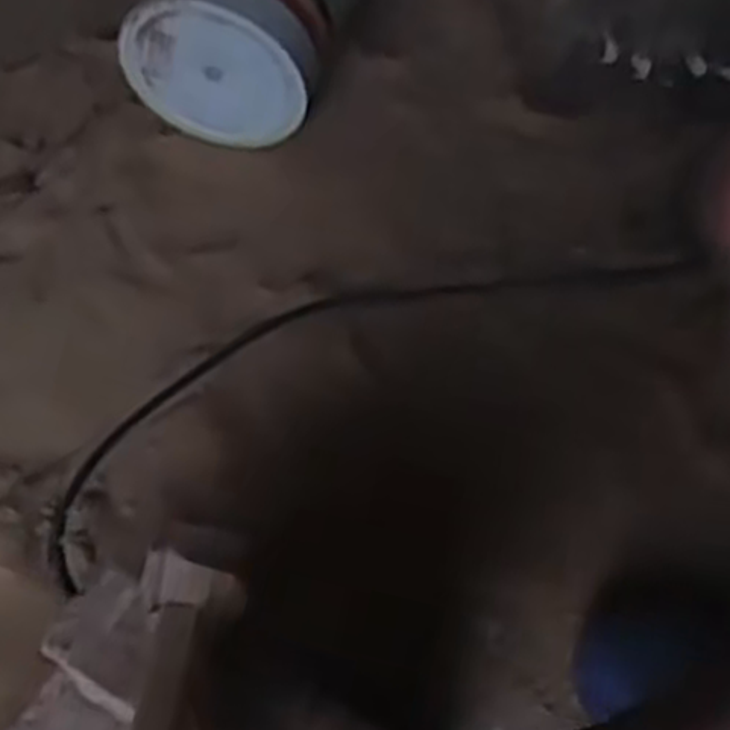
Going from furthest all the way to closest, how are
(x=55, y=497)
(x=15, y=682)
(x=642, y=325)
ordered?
(x=642, y=325) → (x=55, y=497) → (x=15, y=682)

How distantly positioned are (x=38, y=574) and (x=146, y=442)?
13.3cm

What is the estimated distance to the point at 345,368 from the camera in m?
0.931

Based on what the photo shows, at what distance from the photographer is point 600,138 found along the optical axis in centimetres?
105.1

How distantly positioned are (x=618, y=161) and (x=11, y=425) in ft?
1.875

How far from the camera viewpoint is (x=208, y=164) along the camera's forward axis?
3.454 feet

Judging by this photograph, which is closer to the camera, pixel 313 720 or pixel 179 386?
pixel 313 720

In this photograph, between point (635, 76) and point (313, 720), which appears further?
point (635, 76)

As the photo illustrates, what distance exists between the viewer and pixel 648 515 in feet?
2.741

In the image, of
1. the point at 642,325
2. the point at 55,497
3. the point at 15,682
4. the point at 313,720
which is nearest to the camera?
the point at 313,720

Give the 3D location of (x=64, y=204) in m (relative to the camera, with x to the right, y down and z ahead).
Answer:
(-0.267, -0.143, 1.007)

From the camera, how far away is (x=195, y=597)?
0.594 m

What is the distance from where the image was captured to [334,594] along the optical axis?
2.645 feet

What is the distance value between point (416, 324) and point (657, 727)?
622 millimetres

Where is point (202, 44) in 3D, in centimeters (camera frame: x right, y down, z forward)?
(-13.9, -27.2, 96.7)

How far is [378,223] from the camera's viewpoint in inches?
40.63

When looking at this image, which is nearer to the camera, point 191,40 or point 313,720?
point 313,720

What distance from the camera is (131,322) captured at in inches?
37.91

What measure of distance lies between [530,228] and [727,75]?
0.217 meters

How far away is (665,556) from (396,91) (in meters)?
0.511

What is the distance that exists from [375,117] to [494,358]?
0.929 ft

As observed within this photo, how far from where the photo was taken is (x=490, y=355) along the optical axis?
3.102 ft

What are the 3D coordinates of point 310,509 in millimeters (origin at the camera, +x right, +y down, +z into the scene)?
(-41, 104, 844)
